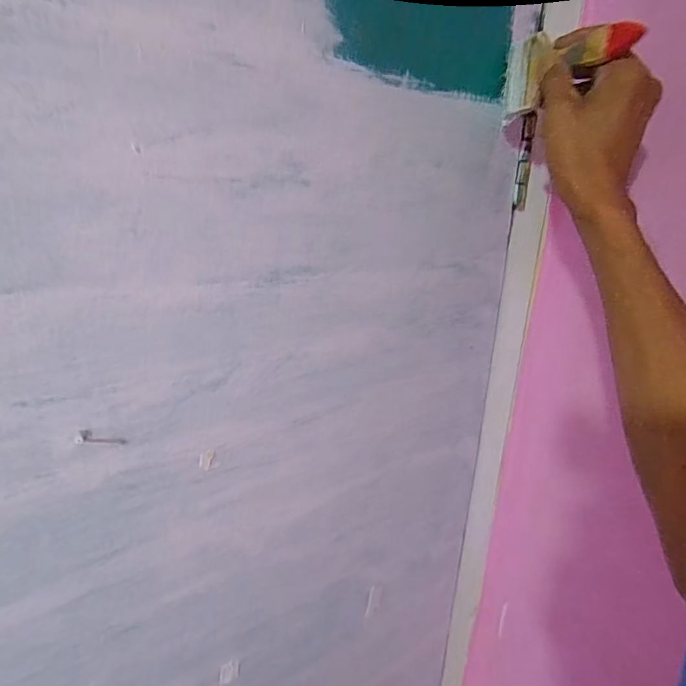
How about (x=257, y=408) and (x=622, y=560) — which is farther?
(x=622, y=560)

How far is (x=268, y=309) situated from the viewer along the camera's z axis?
0.375 meters

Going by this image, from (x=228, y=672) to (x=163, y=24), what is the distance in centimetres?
56.0

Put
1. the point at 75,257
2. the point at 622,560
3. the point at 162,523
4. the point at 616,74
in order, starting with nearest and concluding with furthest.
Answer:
the point at 75,257 < the point at 616,74 < the point at 162,523 < the point at 622,560

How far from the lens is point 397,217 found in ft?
1.386

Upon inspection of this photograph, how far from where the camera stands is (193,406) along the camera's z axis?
36.1cm

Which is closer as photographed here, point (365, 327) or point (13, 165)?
point (13, 165)

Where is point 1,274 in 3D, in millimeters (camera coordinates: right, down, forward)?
(-196, -40, 267)

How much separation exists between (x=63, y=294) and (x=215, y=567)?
0.273 m

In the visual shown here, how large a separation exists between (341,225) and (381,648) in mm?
567

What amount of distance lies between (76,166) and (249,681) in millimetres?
527

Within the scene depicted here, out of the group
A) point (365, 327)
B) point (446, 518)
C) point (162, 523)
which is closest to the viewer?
point (162, 523)

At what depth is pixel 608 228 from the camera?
31.8cm

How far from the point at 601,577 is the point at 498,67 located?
1.832 feet

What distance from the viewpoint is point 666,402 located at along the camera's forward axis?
279 millimetres

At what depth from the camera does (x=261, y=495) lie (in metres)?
0.424

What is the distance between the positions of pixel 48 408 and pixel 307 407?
20.3 cm

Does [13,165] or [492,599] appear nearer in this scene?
[13,165]

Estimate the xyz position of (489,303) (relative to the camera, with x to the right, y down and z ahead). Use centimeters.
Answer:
(16.9, -4.5, 53.5)

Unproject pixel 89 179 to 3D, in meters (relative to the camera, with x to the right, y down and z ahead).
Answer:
(-0.152, -0.098, 0.278)

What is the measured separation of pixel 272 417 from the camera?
1.337 ft

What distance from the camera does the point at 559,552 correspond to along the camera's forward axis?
58.0 centimetres

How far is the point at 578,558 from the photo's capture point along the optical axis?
22.00 inches
